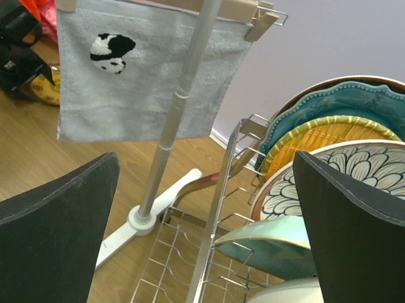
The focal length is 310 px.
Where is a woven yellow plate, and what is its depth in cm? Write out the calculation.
Location: (325, 136)
Opposite edges: (263, 161), (378, 122)
Size in the image = sqrt((378 - 263)**2 + (161 - 122)**2) = 121 px
Actual size ~ 13.1 cm
Distance from the camera = focal length * actual size / size in the image = 310 * 13.1 / 121 = 33.6 cm
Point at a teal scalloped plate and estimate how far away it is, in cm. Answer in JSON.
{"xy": [357, 104], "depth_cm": 33.4}
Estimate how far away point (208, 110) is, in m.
0.518
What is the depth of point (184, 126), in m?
0.521
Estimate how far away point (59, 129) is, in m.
0.442
